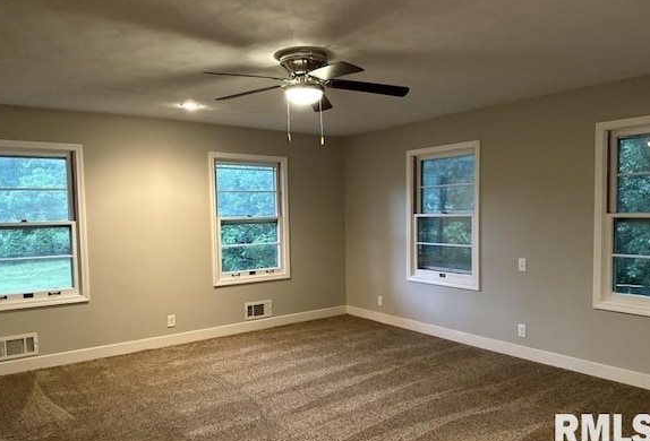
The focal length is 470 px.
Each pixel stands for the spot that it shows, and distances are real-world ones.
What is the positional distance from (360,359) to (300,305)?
174 centimetres

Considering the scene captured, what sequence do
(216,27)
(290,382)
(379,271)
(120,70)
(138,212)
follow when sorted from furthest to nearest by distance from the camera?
(379,271)
(138,212)
(290,382)
(120,70)
(216,27)

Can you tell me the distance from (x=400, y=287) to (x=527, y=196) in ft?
6.62

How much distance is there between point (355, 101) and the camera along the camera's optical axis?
14.4 feet

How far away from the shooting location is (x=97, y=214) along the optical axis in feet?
15.8

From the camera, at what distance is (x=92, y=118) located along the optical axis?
4738 mm

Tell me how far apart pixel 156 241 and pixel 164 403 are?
6.52 feet

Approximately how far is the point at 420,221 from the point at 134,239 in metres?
3.25

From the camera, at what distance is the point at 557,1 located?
7.48 ft

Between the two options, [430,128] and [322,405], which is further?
[430,128]

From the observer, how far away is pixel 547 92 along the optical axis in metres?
4.14

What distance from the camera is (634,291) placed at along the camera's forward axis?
152 inches

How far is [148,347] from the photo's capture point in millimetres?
5089

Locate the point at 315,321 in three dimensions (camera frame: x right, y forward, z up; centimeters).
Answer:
(-12, 618, -133)

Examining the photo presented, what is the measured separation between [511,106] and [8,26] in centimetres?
405

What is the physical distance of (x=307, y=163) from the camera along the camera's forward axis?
247 inches

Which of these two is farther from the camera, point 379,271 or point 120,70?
point 379,271

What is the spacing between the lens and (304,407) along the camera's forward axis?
3529 millimetres

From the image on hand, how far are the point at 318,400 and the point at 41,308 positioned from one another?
2865 mm

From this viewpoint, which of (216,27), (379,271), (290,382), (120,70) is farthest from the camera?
(379,271)

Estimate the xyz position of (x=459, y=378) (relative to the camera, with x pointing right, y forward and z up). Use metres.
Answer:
(1.16, 4.05, -1.36)

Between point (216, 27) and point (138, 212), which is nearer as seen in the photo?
point (216, 27)

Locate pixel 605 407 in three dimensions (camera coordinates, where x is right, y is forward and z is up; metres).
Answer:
(2.03, 3.40, -1.36)
